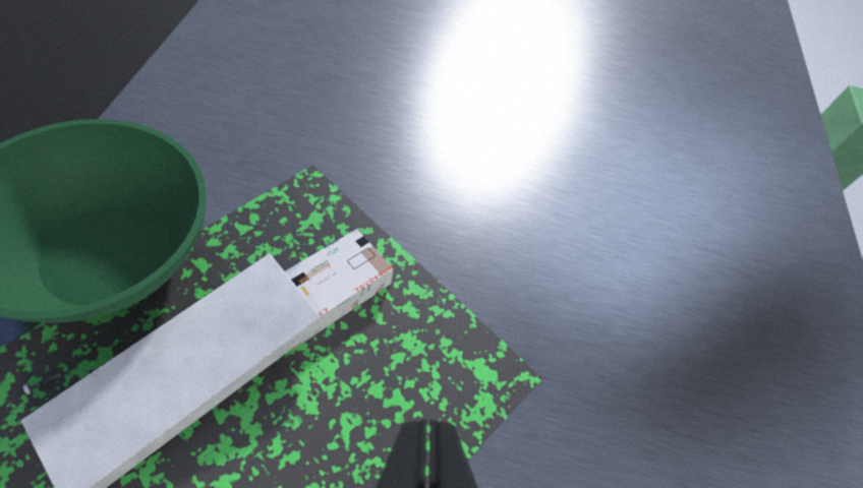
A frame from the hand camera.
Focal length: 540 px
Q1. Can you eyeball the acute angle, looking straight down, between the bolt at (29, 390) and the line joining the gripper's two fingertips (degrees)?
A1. 34

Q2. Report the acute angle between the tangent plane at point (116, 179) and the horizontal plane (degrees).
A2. 55

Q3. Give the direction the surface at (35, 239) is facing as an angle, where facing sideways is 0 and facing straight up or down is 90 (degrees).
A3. 39

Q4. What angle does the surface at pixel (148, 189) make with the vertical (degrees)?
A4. 36

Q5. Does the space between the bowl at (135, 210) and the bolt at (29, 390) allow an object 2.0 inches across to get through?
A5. no

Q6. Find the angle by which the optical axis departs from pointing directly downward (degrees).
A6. 35

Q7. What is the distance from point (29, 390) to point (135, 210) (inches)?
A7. 6.0

